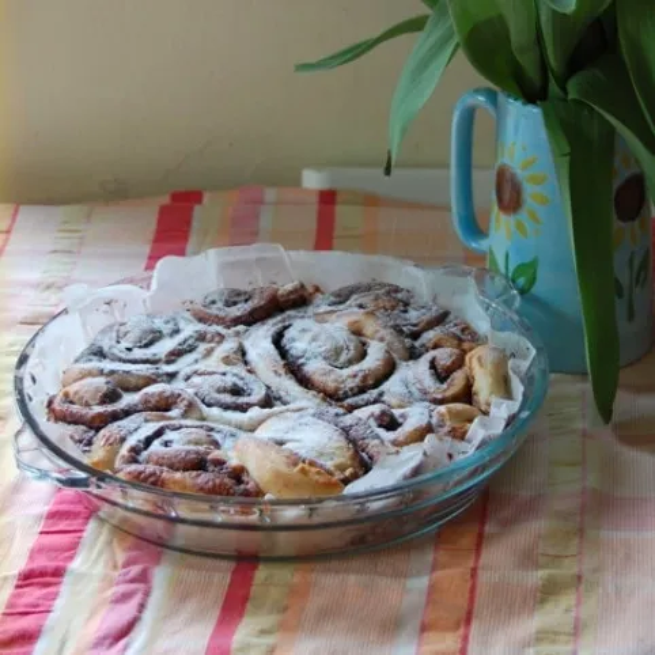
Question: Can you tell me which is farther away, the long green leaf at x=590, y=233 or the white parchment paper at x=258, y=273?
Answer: The white parchment paper.

